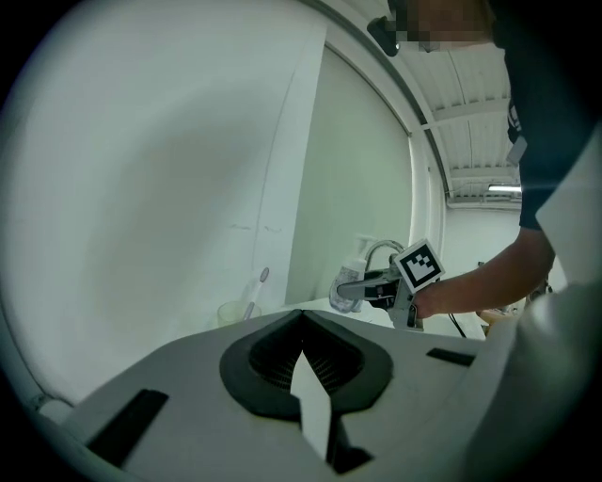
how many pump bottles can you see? Just one.
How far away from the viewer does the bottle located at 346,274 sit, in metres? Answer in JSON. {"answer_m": 0.273}
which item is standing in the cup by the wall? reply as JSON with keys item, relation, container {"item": "toothbrush", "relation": "in", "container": "cup"}
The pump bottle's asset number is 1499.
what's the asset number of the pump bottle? 1499
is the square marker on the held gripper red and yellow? No, it's black and white.
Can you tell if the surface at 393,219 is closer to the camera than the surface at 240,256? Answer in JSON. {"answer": false}
